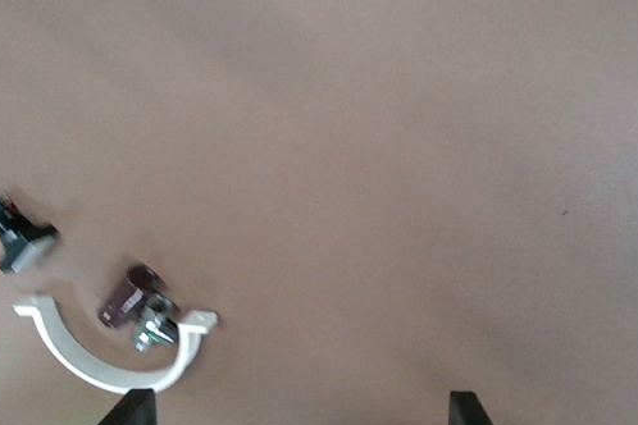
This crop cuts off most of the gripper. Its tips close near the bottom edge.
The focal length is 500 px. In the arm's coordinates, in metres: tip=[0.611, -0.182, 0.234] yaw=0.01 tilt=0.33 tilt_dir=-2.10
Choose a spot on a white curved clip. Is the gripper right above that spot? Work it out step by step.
White curved clip: pixel (100, 373)
Where the gripper would land: (372, 199)
Error right in the image ~ -0.272 m
Error up in the image ~ -0.190 m
Image right, in the arm's axes = (cos(yaw), sin(yaw)) = (cos(0.01), sin(0.01)) = (1.000, 0.010)
Image up, in the arm's axes = (-sin(yaw), cos(yaw)) = (-0.010, 1.000)
Move = error right * image right + error up * image up = -0.272 * (1.000, 0.010) + (-0.190) * (-0.010, 1.000) = (-0.270, -0.193) m
Goal = tip + move = (0.611, -0.182) + (-0.270, -0.193) = (0.341, -0.375) m
Length of the move = sqrt((-0.270)**2 + (-0.193)**2) = 0.332 m
Lined up (within 0.02 m)? 0.332 >= 0.02, so no
